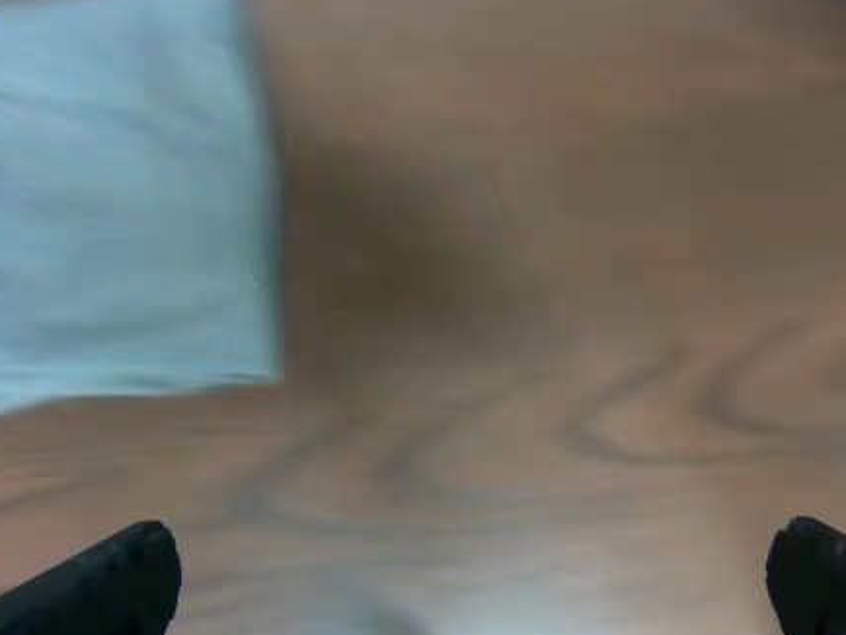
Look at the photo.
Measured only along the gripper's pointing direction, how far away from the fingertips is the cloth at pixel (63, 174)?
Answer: Something like 0.314 metres.
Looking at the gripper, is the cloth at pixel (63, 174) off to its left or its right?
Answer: Left for the cloth at pixel (63, 174).
